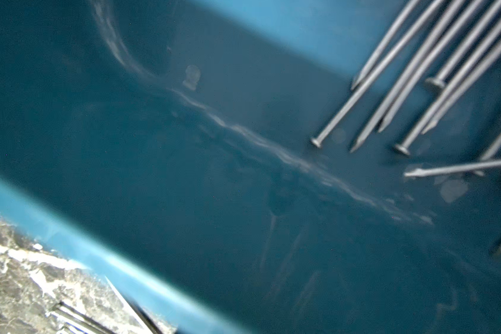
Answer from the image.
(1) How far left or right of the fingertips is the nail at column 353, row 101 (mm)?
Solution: From here, 39 mm to the right.
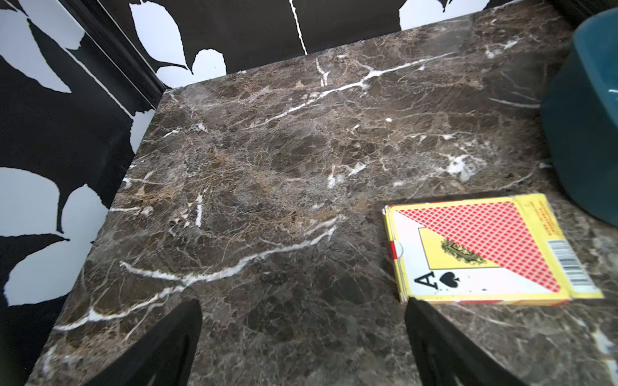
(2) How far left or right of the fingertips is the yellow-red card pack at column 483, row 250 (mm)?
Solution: From here, 121 mm to the right.
